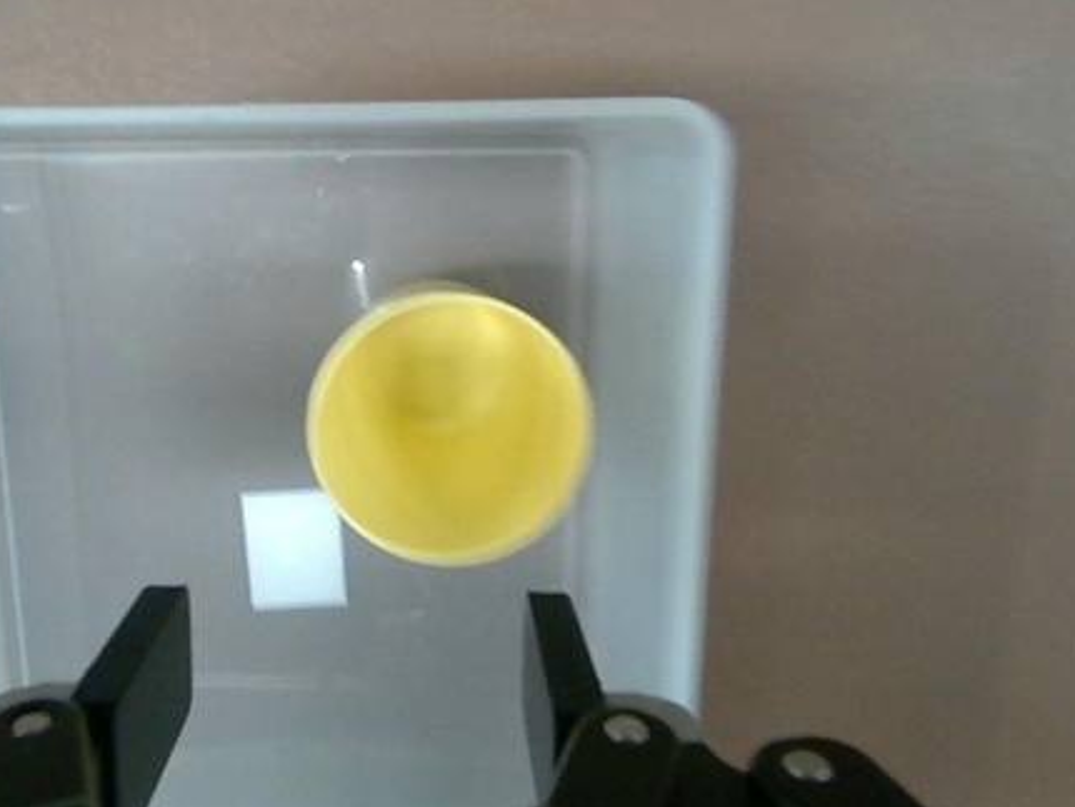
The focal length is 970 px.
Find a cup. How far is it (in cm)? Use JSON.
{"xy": [448, 423], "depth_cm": 34.8}
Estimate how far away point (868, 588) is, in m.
0.370
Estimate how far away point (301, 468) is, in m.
0.356
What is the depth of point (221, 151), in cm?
33.2
